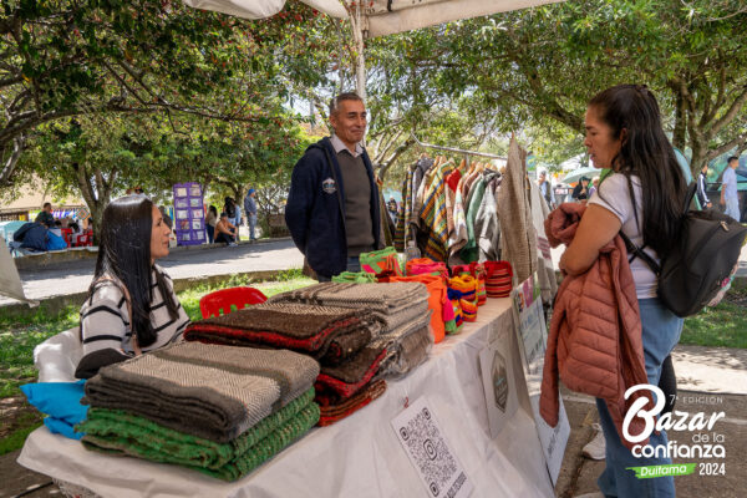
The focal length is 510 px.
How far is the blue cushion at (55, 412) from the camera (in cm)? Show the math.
Opposite edges: (20, 388), (84, 388)
Real size ≈ 16.7 cm
Apparent size = 84 - 20 = 64 px
Depth = focal length * real size / apparent size = 510 * 16.7 / 64 = 133.1 cm
